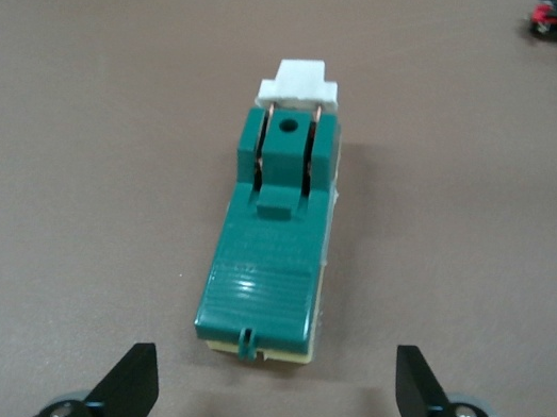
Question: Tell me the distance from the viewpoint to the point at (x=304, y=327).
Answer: 0.15 metres

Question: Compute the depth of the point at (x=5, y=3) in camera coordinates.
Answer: 0.36 metres

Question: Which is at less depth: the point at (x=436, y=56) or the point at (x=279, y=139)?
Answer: The point at (x=279, y=139)

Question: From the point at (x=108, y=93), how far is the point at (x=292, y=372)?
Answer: 0.22 metres

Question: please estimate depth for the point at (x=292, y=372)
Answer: 0.17 metres

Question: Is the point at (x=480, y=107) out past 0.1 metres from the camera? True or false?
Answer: True

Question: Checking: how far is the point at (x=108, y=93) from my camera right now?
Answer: 0.29 metres

